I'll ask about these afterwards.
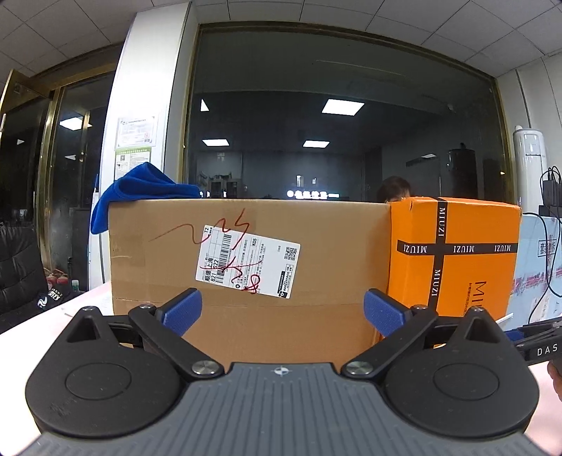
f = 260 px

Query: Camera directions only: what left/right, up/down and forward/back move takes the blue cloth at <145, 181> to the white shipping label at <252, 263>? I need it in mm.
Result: 155mm to the right, 113mm down, 8mm forward
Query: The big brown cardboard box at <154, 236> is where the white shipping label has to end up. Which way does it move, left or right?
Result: left
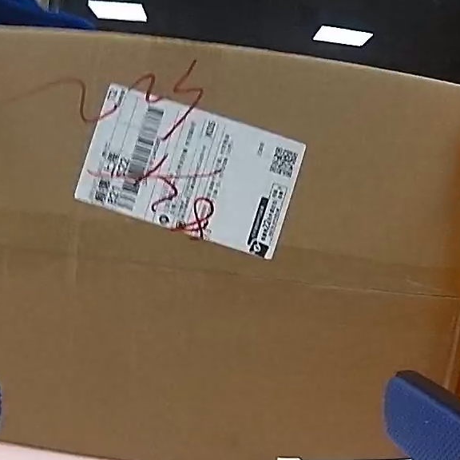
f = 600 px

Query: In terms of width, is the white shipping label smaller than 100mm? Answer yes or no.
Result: yes
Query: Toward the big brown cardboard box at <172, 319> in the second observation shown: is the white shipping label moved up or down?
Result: down
